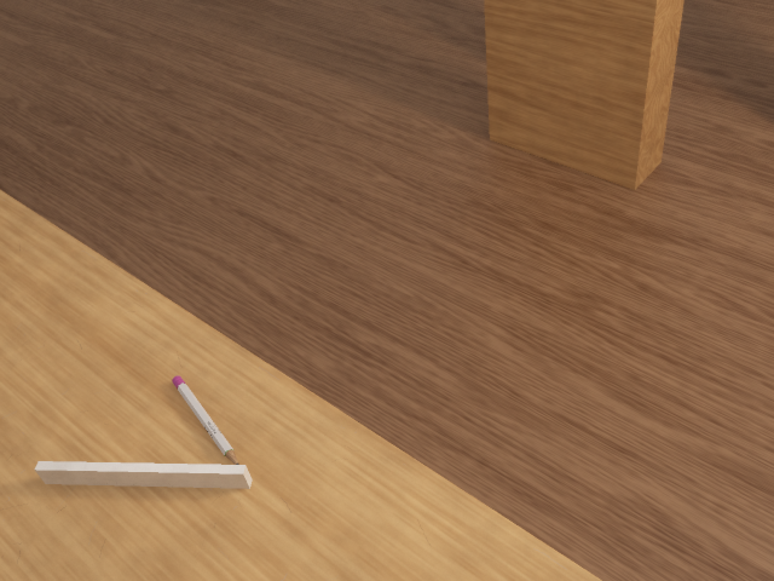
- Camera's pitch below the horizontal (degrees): 44
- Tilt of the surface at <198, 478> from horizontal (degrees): 88
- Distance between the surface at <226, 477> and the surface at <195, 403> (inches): 4
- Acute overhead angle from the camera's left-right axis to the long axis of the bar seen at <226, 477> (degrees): 6
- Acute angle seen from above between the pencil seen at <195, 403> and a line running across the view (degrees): 54
